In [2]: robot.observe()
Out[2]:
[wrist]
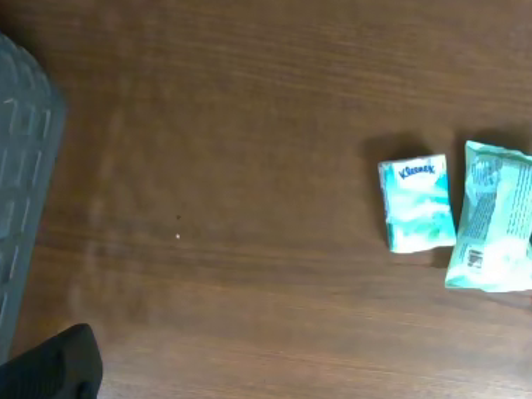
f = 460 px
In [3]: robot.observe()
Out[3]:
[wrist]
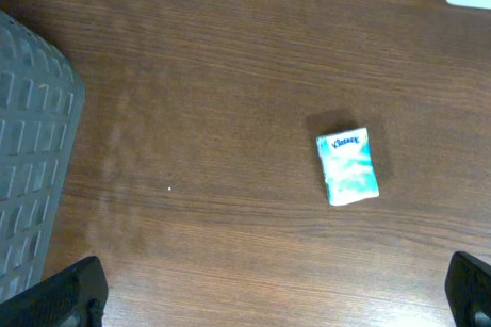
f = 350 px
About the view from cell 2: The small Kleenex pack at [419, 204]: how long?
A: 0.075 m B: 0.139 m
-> A
